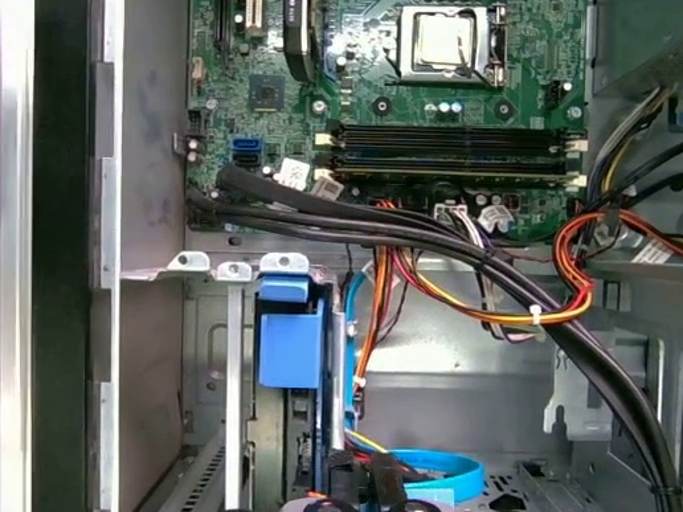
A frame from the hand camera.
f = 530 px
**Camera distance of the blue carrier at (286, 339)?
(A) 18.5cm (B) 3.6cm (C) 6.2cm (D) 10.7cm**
A

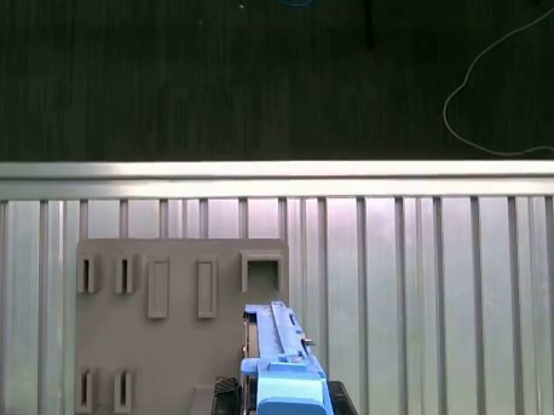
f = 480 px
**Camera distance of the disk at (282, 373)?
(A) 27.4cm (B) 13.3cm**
B

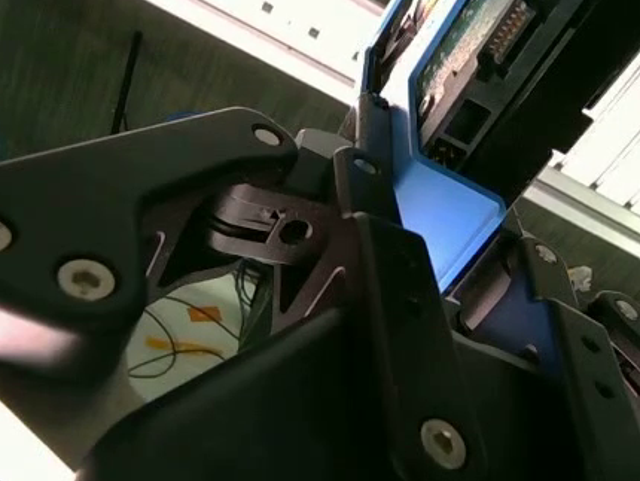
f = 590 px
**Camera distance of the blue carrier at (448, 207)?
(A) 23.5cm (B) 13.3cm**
B

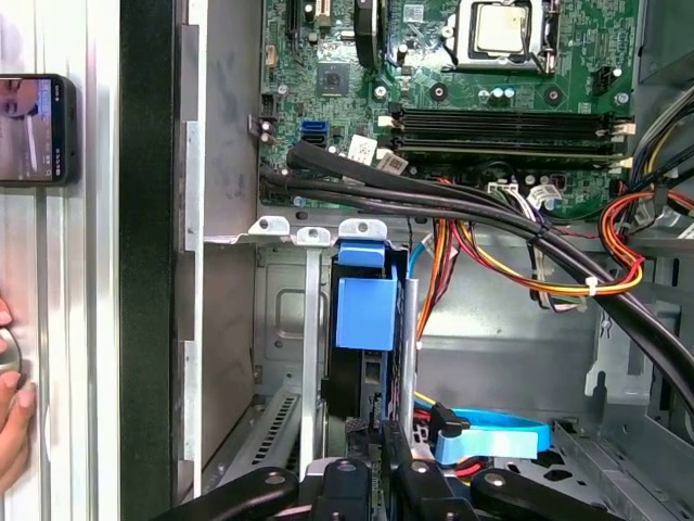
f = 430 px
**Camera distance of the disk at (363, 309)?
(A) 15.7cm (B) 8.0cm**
A

